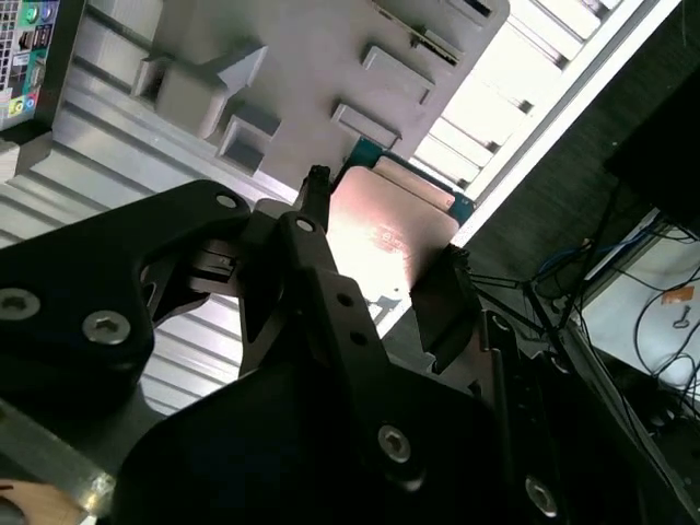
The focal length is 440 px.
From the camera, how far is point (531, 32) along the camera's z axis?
0.320m

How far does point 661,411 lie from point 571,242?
2.883 ft

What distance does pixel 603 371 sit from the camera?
3.786 ft

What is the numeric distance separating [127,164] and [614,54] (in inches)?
16.10

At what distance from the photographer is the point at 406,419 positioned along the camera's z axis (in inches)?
2.63

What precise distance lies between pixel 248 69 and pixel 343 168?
0.215 metres

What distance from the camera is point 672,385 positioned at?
1.538m

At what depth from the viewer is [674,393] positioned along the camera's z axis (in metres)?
1.618

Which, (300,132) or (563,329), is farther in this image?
(563,329)

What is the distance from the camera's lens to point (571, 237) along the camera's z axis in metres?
1.378

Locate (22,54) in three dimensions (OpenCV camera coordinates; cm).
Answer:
(-22.2, -14.0, 29.2)

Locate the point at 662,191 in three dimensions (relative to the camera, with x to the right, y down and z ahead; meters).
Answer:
(0.770, -0.168, 1.052)

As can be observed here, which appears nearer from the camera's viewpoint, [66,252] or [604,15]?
[66,252]

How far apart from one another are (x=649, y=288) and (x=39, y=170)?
150.3 cm

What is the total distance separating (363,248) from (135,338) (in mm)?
91

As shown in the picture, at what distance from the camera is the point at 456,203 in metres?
0.142

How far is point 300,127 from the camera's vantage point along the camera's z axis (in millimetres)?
356

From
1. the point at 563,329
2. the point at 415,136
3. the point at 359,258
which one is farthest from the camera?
the point at 563,329

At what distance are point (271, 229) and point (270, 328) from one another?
0.028 metres

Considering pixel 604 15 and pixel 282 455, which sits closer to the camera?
pixel 282 455

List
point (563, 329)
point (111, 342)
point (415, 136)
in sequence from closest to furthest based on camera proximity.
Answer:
point (111, 342) < point (415, 136) < point (563, 329)

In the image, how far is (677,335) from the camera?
1400 mm

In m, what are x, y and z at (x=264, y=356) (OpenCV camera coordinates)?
(-0.018, 0.021, 0.093)
